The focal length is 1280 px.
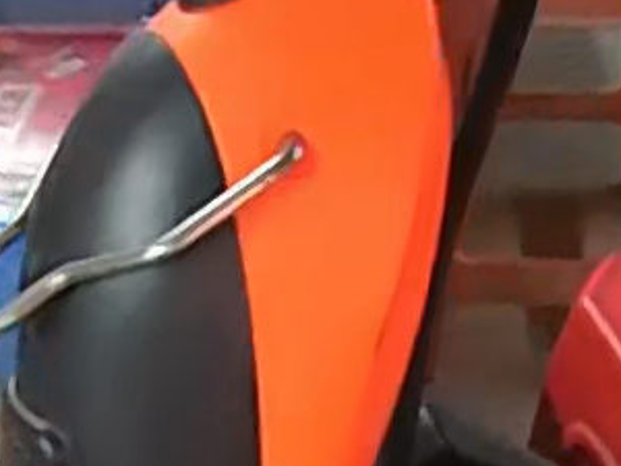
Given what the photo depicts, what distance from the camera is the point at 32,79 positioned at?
60.9cm

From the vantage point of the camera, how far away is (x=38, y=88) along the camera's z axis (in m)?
0.605

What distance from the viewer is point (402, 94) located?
0.410 feet

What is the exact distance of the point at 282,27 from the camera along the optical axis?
0.395ft

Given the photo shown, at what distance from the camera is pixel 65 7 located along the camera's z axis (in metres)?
0.690
